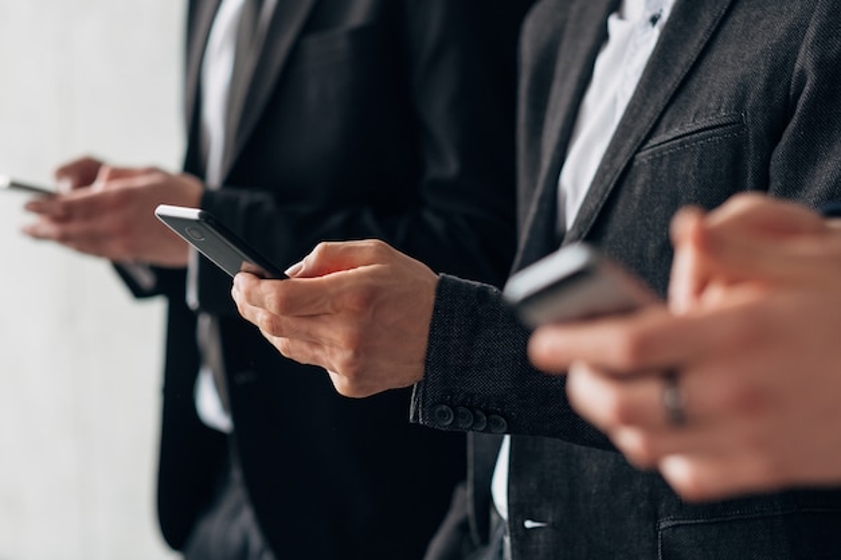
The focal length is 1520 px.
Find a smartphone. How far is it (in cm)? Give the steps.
Position in the image: (574, 288)
Edges: (503, 292), (650, 289)
Span in the image = sqrt((650 - 503)^2 + (292 - 289)^2) = 147 px
True span ≈ 10.1 cm
Distance from the camera = focal length * true span / span in the image = 1520 * 10.1 / 147 = 104.4 cm
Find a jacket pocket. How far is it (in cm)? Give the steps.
Position in the image: (695, 134)
Edges: (637, 152), (744, 120)
Span in the image = sqrt((744 - 637)^2 + (152 - 120)^2) = 112 px
True span ≈ 11.4 cm
Distance from the camera = focal length * true span / span in the image = 1520 * 11.4 / 112 = 154.7 cm
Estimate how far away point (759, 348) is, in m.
1.040
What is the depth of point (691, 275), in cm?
107.3
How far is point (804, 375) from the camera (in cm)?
104.3
